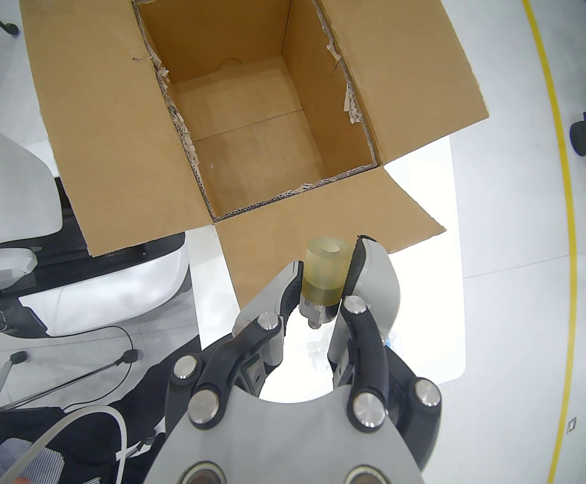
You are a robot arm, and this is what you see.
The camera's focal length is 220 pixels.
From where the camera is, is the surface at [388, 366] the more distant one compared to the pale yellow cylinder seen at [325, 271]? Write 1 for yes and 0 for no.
0
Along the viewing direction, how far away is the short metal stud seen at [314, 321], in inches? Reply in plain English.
The estimated depth of the short metal stud seen at [314, 321] from the camera is 4.4in.
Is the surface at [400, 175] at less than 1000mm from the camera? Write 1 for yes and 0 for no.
1
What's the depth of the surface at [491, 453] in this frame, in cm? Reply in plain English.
The distance between the lens and the surface at [491, 453] is 133.3cm.
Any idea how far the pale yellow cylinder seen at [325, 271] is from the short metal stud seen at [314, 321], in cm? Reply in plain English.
The short metal stud seen at [314, 321] lies at a distance from the pale yellow cylinder seen at [325, 271] of about 2.9cm.
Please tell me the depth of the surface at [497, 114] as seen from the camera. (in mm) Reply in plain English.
From the viewpoint of this photo, the surface at [497, 114] is 1281mm away.
